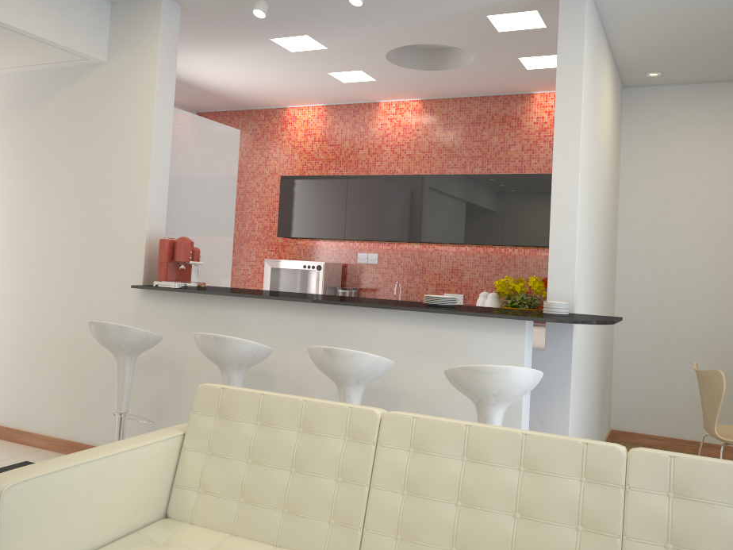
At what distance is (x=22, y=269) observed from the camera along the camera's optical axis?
5170 millimetres

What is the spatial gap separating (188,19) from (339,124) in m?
2.67

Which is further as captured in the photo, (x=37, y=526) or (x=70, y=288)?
(x=70, y=288)

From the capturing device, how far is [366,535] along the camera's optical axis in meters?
2.33

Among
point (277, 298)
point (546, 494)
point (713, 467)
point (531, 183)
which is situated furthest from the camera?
point (531, 183)

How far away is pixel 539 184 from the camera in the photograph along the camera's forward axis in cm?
634

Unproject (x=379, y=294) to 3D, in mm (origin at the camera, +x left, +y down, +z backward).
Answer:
(-136, 196, -7363)

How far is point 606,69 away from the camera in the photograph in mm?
5158

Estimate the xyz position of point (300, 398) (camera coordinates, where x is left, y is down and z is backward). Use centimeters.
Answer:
(24, 45, -256)

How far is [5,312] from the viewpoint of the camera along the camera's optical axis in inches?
206

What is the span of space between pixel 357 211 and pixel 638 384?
307cm

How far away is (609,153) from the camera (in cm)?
555

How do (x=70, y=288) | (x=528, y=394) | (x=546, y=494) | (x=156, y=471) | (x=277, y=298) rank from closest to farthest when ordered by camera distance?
(x=546, y=494), (x=156, y=471), (x=528, y=394), (x=277, y=298), (x=70, y=288)

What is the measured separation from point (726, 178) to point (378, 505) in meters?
5.04

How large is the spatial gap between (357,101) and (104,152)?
3.31 m

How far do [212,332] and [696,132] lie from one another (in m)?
4.51

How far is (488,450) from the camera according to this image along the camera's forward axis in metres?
2.25

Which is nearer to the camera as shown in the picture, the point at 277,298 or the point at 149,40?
the point at 277,298

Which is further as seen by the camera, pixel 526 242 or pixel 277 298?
pixel 526 242

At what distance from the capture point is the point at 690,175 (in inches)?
242

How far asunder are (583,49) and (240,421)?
2.98 meters

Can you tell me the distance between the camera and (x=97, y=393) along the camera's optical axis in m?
4.83

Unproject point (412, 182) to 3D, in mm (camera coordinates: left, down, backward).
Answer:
(-455, -902, -6848)
